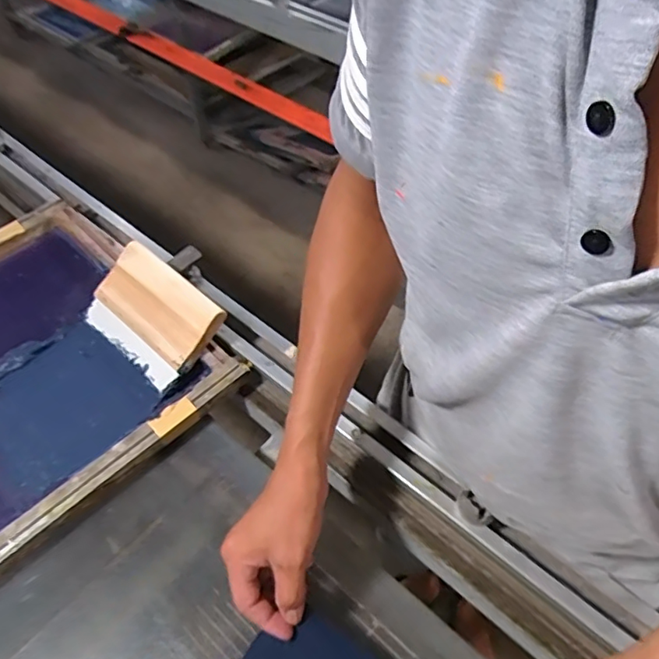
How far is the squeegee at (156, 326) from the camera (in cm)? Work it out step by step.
Edge pixels: (104, 277), (199, 357)
True size ≈ 14.9 cm
Size in the image = √((199 - 104)² + (357 - 277)²) = 124 px
Focal length ≈ 560 px
Depth = focal length × true size / size in the image = 560 × 14.9 / 124 = 67.3 cm
